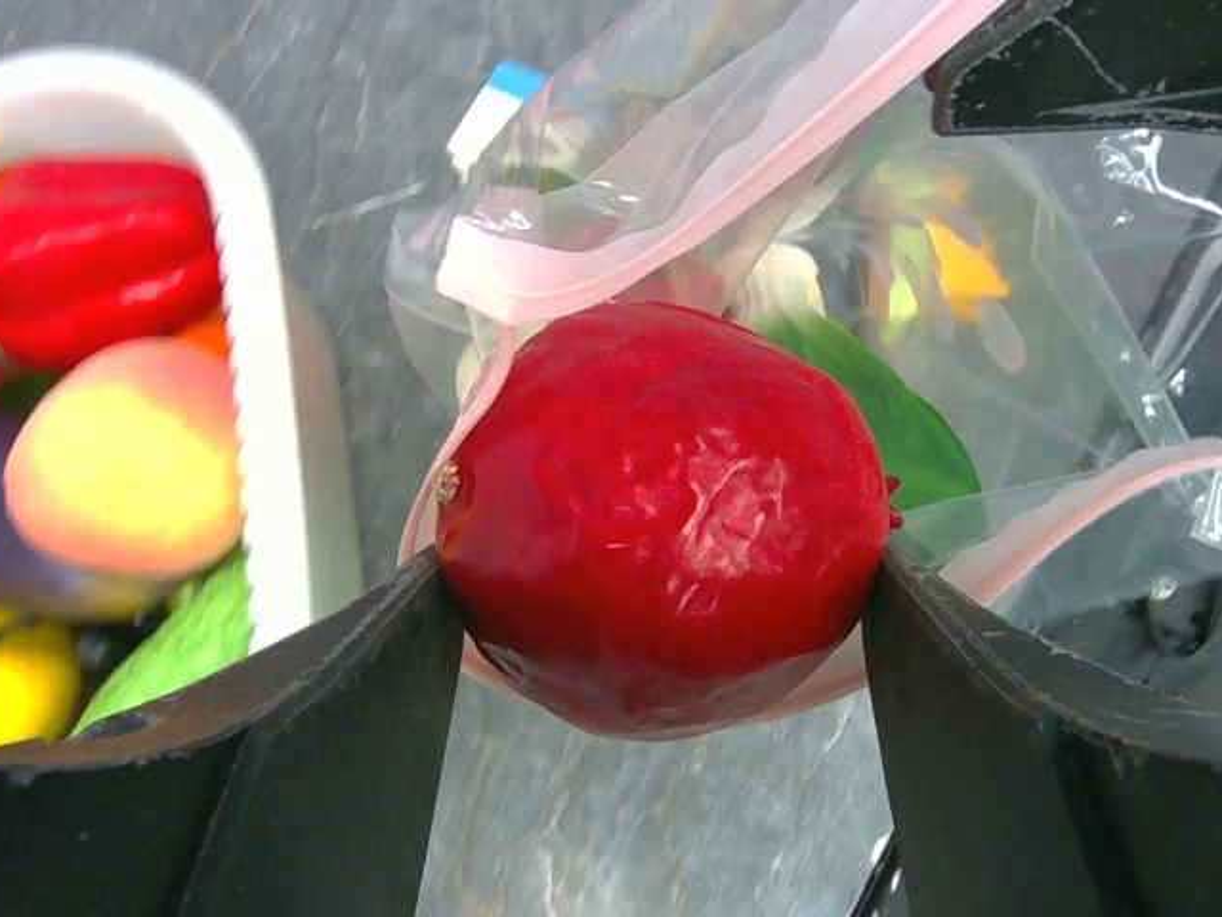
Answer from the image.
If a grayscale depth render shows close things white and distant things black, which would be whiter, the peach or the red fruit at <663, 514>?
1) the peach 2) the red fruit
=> 2
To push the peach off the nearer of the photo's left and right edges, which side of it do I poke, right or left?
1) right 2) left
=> 1
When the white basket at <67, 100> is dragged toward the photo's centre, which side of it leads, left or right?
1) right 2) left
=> 1
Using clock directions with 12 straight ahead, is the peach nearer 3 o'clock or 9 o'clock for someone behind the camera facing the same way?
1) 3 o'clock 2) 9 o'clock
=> 2
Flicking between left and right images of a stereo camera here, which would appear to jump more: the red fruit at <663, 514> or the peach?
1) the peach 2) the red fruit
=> 2
